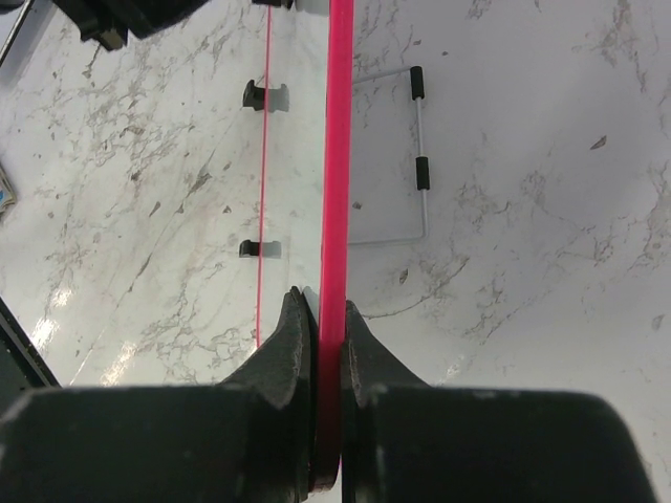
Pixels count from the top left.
Question: From the camera, how far is the point at (106, 235)? Roughly is fine. Tell me briefly.
Answer: Roughly 48 centimetres from the viewpoint.

Question: Estimate the camera's range to the point at (662, 384). Roughly is fine. Tell me briefly.
Answer: The point at (662, 384) sits about 27 centimetres away.

Question: How far back from the lens is the point at (545, 282)? Roughly is fine. Tell me briefly.
Answer: Roughly 30 centimetres from the viewpoint.

Question: Do you think the point at (451, 92) or the point at (619, 396) is closer to the camera? Tell me briefly.
Answer: The point at (619, 396) is in front.

Question: Quick one: depth of the point at (536, 240)? Roughly is fine. Tell me briefly.
Answer: 31 centimetres or so.

